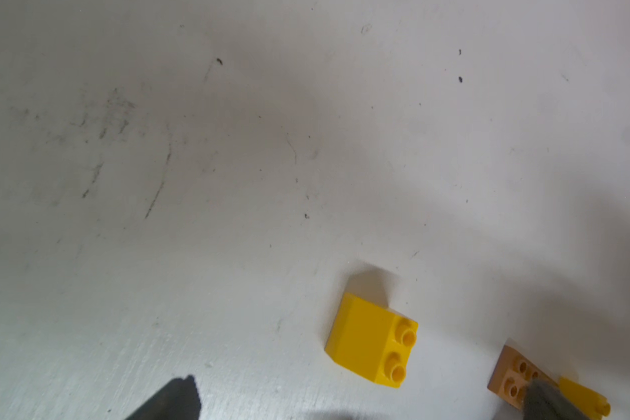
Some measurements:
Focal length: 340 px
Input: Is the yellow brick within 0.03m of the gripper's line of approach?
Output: No
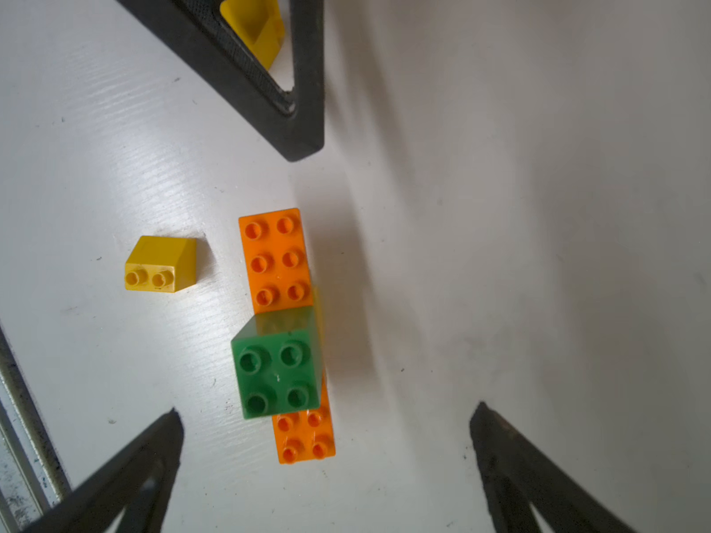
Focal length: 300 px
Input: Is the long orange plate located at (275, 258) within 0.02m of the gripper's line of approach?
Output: No
